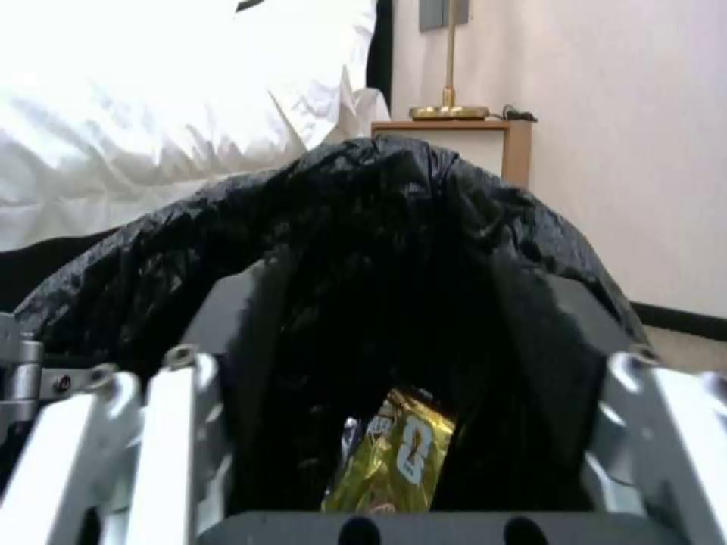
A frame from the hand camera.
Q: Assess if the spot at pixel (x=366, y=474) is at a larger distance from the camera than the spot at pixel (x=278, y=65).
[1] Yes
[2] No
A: 2
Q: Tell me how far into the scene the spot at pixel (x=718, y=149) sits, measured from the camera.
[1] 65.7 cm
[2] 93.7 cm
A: 2
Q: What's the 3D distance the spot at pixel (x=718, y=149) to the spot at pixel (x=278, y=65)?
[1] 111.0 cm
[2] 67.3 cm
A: 1
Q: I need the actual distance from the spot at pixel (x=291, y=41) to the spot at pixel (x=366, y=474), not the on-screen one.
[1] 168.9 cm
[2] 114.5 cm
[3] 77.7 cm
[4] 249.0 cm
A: 2
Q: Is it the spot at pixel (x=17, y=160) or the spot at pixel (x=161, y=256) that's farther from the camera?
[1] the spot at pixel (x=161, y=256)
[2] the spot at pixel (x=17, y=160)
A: 2
